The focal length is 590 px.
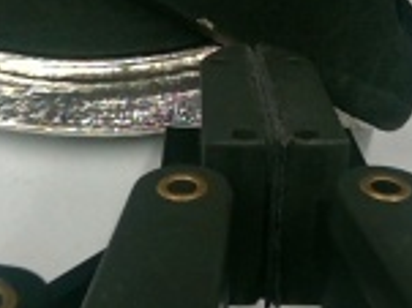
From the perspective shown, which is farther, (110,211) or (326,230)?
(110,211)

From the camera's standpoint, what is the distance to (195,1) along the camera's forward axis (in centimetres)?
11.5

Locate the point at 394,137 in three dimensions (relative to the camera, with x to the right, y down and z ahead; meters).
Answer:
(0.038, -0.003, 0.120)

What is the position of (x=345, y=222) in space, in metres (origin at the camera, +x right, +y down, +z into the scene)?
(0.016, 0.008, 0.070)

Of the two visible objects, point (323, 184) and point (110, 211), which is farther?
point (110, 211)

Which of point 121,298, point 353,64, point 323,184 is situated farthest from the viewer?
point 353,64

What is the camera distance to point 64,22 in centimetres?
11.9

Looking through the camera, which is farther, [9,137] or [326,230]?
[9,137]

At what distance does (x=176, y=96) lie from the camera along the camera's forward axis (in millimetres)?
109

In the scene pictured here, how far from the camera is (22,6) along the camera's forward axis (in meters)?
0.12

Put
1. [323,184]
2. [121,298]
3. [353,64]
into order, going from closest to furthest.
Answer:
[121,298], [323,184], [353,64]

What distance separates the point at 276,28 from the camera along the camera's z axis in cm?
11.0

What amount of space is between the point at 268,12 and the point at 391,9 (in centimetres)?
2.3

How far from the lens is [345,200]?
0.07 meters

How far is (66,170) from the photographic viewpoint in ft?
0.38

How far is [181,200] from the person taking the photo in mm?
73

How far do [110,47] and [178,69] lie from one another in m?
0.01

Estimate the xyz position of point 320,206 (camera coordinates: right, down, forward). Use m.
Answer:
(0.015, 0.007, 0.079)

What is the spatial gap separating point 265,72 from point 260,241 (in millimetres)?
30

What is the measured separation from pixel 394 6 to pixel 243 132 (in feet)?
0.15

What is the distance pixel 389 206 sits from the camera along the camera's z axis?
70 mm

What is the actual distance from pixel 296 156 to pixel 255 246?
0.01 m
